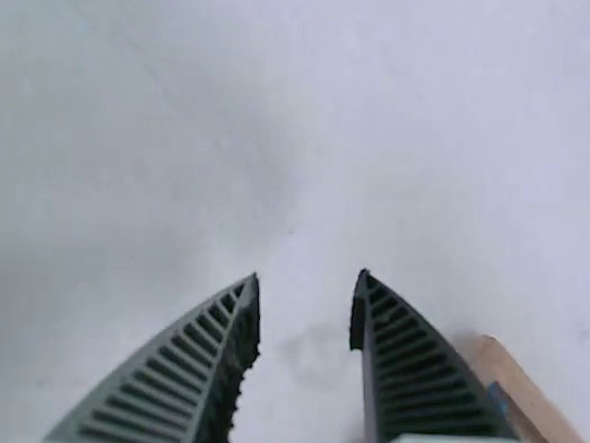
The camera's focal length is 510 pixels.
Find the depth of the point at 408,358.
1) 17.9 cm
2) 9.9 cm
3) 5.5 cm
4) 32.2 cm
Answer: 2)
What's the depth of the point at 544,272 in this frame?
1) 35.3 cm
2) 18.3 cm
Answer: 2)
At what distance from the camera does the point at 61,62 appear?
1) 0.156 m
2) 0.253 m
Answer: 1)
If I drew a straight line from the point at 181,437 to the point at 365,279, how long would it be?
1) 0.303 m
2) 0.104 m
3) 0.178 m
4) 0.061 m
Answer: 4)
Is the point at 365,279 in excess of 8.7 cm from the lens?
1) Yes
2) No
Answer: 1)
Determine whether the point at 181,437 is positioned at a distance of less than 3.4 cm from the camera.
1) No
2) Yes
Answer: 1)
